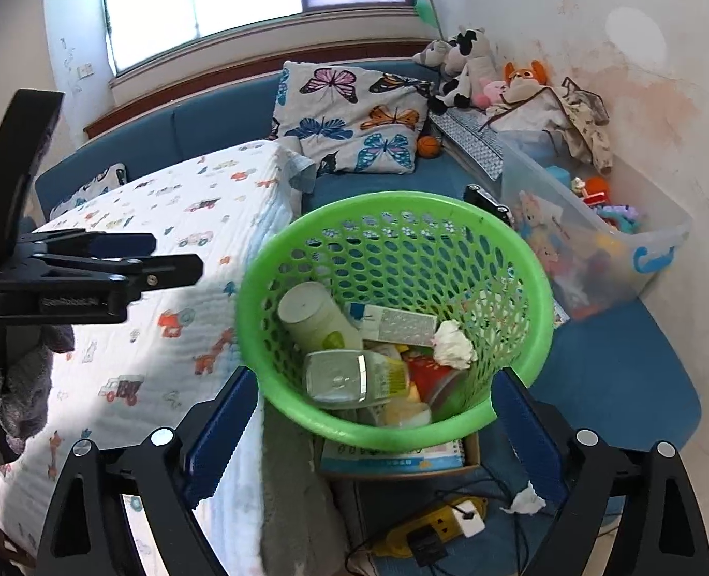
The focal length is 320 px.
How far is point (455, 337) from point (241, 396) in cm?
30.8

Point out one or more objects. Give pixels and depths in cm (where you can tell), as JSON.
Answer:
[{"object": "green mesh basket", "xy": [397, 203]}, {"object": "cardboard box", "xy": [397, 459], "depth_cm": 36.4}, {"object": "tissue", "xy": [523, 500], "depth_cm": 32.9}, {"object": "flat box", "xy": [397, 326], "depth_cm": 37.9}, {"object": "butterfly pillow", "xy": [350, 119], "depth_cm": 104.5}, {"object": "white paper cup", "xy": [315, 314], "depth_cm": 28.9}]

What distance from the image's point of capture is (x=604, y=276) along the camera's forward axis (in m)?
0.448

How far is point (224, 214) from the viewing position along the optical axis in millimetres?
378

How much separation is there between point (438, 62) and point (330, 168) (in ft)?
2.128

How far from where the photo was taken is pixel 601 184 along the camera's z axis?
578 millimetres

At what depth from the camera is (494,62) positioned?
34.84 inches

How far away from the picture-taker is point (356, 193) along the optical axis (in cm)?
96.5

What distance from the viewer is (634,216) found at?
0.489 m

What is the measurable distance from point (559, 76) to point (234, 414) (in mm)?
1064

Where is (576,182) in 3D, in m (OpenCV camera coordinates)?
(0.523, -0.251, 0.594)

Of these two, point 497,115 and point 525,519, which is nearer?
point 525,519

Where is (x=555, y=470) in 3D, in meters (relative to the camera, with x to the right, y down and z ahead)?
(0.049, 0.046, 0.058)

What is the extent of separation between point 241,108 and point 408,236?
111.5 cm

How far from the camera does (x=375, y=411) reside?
1.136 ft

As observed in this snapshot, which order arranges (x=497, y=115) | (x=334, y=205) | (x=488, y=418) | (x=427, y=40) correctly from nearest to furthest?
(x=488, y=418) < (x=334, y=205) < (x=497, y=115) < (x=427, y=40)

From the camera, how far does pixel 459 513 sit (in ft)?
0.994

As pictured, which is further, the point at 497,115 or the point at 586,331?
the point at 497,115
